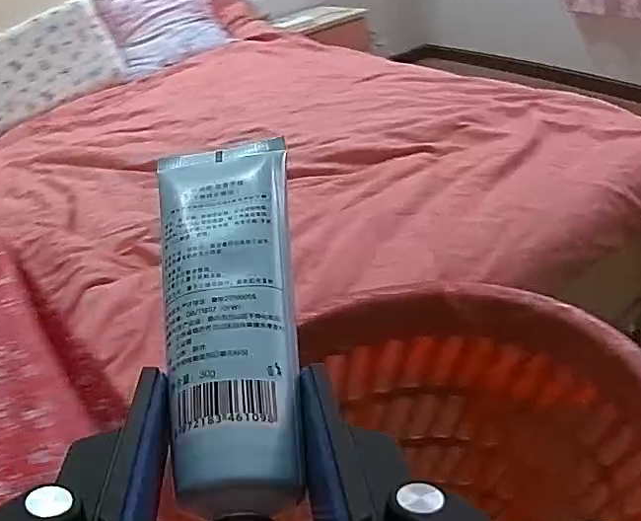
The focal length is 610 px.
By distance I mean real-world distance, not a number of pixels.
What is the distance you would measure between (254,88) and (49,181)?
0.62m

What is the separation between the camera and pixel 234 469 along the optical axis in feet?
0.33

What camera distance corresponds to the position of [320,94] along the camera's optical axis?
59.35 inches

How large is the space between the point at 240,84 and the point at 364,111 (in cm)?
53.3

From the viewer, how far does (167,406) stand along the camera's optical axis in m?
0.11

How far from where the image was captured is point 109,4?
2.06 meters

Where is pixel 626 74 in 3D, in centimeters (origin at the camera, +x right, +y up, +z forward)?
(130.8, 75.1, 224.9)

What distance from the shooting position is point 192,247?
0.14m

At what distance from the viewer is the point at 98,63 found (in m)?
1.99

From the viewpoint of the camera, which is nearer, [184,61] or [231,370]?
[231,370]

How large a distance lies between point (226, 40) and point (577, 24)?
58.87 inches

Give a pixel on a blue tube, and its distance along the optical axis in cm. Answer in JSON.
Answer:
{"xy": [230, 272], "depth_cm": 12.9}

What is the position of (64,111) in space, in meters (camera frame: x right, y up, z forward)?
(-0.858, 0.507, 1.892)

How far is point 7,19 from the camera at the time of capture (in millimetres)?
1915

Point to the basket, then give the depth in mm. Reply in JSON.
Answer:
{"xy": [593, 419], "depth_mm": 312}

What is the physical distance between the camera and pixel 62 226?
3.716 ft

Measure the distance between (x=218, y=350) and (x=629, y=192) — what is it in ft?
3.16

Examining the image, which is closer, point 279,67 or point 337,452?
point 337,452
